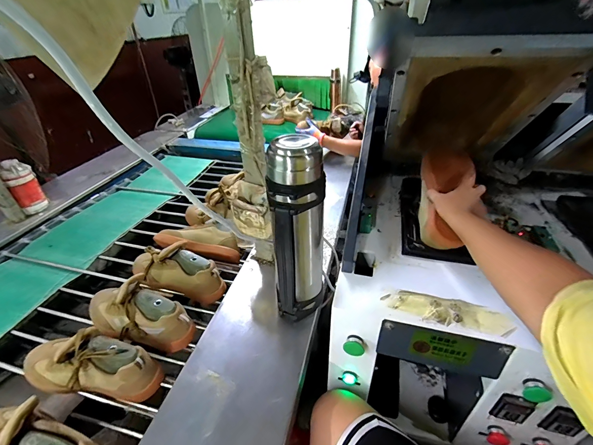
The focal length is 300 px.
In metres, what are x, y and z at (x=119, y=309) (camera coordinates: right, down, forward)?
(-0.401, 0.197, 0.677)

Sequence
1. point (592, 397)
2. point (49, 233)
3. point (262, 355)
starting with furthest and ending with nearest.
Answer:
point (49, 233) → point (262, 355) → point (592, 397)

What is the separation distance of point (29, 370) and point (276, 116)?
5.585ft

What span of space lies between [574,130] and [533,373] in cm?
49.8

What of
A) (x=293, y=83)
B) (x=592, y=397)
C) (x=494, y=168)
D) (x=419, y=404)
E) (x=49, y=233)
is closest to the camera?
(x=592, y=397)

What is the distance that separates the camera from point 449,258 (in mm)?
626

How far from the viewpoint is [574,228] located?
2.302 feet

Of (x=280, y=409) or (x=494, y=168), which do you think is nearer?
(x=280, y=409)

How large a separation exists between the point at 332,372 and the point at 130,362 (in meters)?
0.413

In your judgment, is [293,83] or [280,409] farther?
[293,83]

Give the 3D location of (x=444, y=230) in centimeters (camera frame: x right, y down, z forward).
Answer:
(29.9, 1.6, 60.3)

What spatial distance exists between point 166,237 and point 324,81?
1533 millimetres

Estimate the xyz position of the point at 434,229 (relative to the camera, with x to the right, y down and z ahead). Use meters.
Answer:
(0.288, 0.015, 0.622)

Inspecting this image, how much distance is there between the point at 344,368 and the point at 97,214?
1.044 metres

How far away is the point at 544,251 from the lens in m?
0.428

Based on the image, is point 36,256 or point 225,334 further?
point 36,256

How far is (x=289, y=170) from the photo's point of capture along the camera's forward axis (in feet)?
1.681

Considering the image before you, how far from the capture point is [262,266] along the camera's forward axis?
0.850m

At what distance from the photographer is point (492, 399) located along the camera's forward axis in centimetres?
57.0

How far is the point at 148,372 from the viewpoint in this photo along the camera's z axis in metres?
0.581

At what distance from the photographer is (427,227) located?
25.60 inches

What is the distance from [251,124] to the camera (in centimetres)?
63.6

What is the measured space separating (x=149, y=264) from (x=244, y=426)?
1.560ft
